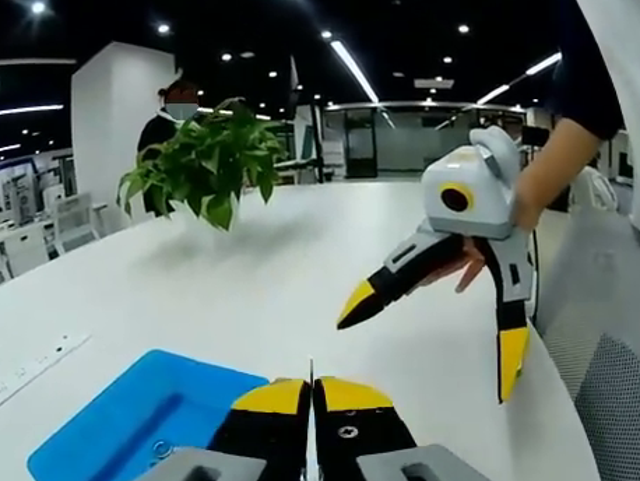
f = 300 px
What distance is the spot at pixel column 443, row 375 from the camera at? Answer in cm. Answer in a sentence. -> The spot at pixel column 443, row 375 lies at roughly 24.0 centimeters from the camera.
Estimate the distance between the camera and the spot at pixel column 83, row 301. Answer in cm. Answer in a sentence. -> The spot at pixel column 83, row 301 appears at a camera distance of 40.2 centimeters.
Given the spot at pixel column 484, row 316 and the spot at pixel column 330, row 199, return the one farther from the camera. Answer in a sentence. -> Comparing the spot at pixel column 484, row 316 with the spot at pixel column 330, row 199, the object at greater depth is the spot at pixel column 330, row 199.
